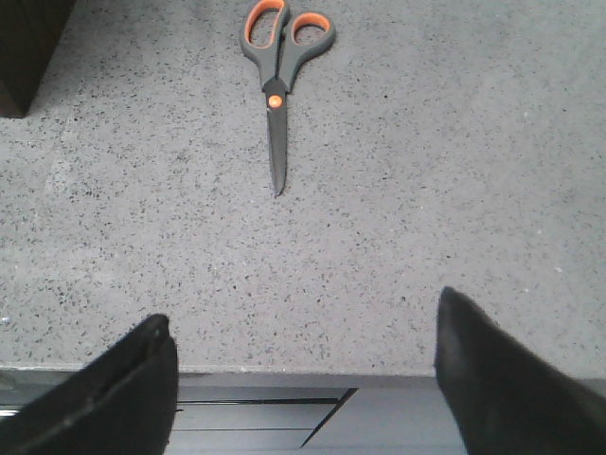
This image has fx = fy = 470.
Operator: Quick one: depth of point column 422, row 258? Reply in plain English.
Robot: From the viewpoint of this photo, point column 422, row 258 is 30.2 cm away.
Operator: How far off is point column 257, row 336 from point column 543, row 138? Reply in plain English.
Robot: Going straight from point column 543, row 138 to point column 257, row 336 covers 26.8 cm.
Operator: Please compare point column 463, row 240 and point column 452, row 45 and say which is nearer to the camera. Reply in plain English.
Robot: From the camera's viewpoint, the closer of point column 463, row 240 and point column 452, row 45 is point column 463, row 240.
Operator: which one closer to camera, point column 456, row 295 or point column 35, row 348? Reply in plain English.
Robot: Looking at point column 456, row 295 and point column 35, row 348, what sits nearer the lens is point column 456, row 295.
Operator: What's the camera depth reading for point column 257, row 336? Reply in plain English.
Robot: Point column 257, row 336 appears at a camera distance of 26.7 cm.
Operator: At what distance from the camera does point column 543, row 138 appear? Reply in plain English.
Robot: The photo places point column 543, row 138 at a depth of 36.5 cm.
